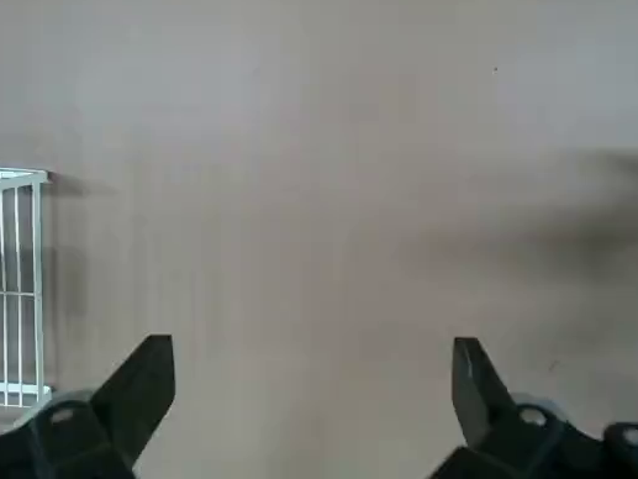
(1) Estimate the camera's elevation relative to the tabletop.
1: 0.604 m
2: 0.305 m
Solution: 1
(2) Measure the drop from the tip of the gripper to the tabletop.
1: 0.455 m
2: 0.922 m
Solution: 1
